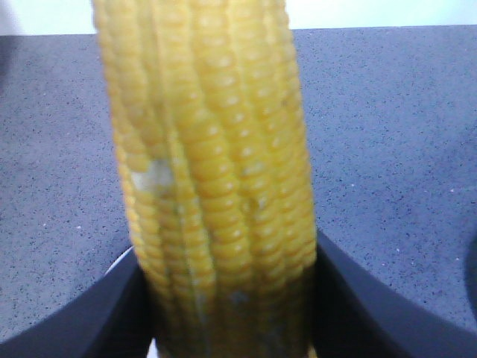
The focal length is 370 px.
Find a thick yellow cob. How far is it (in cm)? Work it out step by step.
Position in the image: (216, 149)
Opposite edges: (123, 189), (309, 165)
Size in pixels = sqrt((309 - 123)**2 + (189 - 165)**2) = 188 px
Physical size ~ 4.6 cm
Depth = focal length * physical size / size in pixels = 370 * 4.6 / 188 = 9.1 cm
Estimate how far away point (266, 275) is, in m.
0.092
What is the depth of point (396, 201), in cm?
42.1
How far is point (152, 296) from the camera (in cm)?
9.7
